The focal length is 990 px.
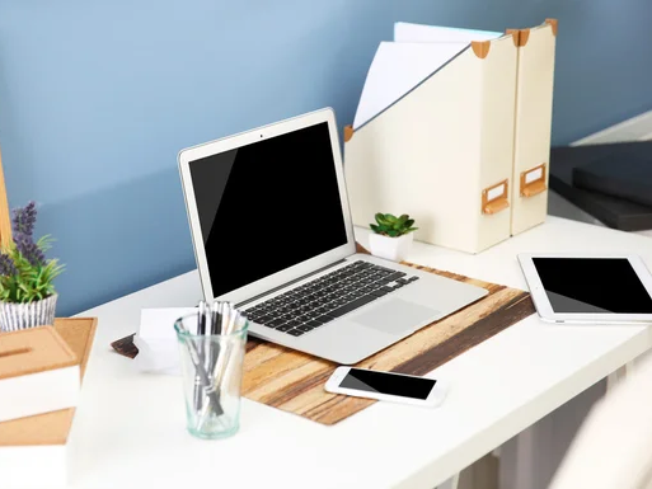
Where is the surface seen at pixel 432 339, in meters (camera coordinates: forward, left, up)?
(1.29, -0.14, -0.12)

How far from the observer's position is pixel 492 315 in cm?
136

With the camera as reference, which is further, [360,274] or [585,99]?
[585,99]

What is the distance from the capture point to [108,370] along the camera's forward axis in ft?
4.07

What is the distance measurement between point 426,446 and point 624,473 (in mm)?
239

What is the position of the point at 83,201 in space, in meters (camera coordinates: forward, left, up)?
(1.44, 0.35, 0.06)

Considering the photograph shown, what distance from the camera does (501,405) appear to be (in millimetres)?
1123

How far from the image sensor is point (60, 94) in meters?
1.37

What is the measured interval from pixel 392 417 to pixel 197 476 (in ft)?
0.76

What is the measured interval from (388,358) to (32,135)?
57cm

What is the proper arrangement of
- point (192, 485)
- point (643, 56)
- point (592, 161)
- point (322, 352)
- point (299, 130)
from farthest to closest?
1. point (643, 56)
2. point (592, 161)
3. point (299, 130)
4. point (322, 352)
5. point (192, 485)

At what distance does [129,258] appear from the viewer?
1.53m

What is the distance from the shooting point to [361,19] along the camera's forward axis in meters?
1.80

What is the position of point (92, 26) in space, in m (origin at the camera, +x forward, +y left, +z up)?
(1.39, 0.33, 0.31)

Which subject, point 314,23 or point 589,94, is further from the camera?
point 589,94

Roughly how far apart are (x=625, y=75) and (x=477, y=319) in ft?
4.50

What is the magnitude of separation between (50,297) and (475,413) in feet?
1.63

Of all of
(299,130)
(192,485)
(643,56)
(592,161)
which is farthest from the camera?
(643,56)

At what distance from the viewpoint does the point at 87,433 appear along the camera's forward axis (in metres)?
1.08

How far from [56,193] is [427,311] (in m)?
0.55

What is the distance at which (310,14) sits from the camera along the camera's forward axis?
1.70 m

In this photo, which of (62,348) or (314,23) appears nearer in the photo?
(62,348)

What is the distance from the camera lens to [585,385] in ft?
4.02
